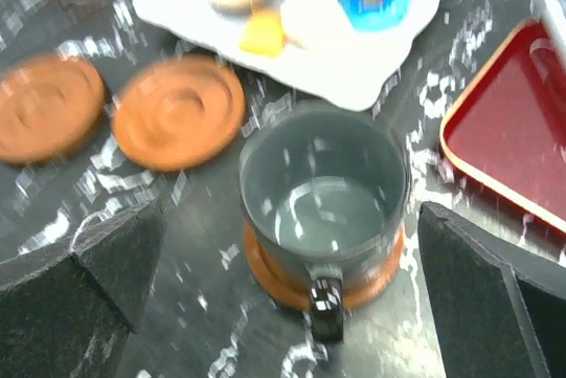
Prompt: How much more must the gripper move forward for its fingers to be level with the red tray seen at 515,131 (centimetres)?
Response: about 15.2 centimetres

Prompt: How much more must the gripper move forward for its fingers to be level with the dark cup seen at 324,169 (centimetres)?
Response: about 9.9 centimetres

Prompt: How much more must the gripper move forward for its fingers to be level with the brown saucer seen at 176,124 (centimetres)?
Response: about 17.7 centimetres

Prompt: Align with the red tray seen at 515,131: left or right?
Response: right

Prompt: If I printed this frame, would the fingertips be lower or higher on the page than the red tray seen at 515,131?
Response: lower

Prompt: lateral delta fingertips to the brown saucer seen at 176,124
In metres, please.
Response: 0.100 metres left

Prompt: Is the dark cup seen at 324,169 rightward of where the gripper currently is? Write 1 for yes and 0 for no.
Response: 1

